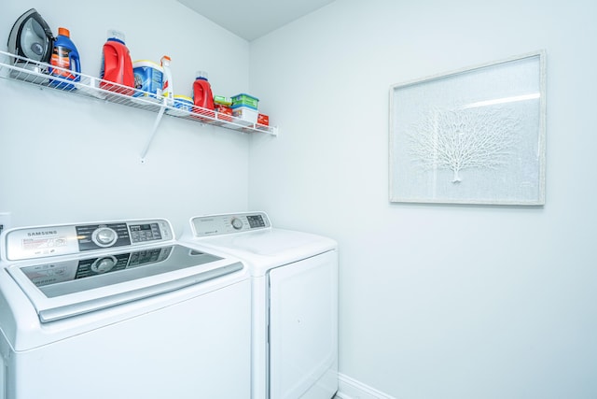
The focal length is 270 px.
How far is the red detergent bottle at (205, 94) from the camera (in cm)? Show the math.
Opposite edges: (201, 71), (204, 115)
Physical size ≈ 30.1 cm
Size in pixels = √((204 - 201)² + (115 - 71)²) = 44 px
Depth = focal length × physical size / size in pixels = 270 × 30.1 / 44 = 184.7 cm
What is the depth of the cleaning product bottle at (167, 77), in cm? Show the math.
Opposite edges: (165, 55), (169, 105)
Physical size ≈ 28.2 cm
Size in pixels = √((169 - 165)² + (105 - 55)²) = 50 px
Depth = focal length × physical size / size in pixels = 270 × 28.2 / 50 = 152.3 cm
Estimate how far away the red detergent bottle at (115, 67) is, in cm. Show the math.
Opposite edges: (119, 33), (115, 93)
Physical size ≈ 30.8 cm
Size in pixels = √((119 - 115)² + (93 - 33)²) = 60 px
Depth = focal length × physical size / size in pixels = 270 × 30.8 / 60 = 138.6 cm
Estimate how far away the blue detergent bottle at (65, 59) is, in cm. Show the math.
Opposite edges: (66, 28), (63, 89)
Physical size ≈ 28.4 cm
Size in pixels = √((66 - 63)² + (89 - 28)²) = 61 px
Depth = focal length × physical size / size in pixels = 270 × 28.4 / 61 = 125.7 cm
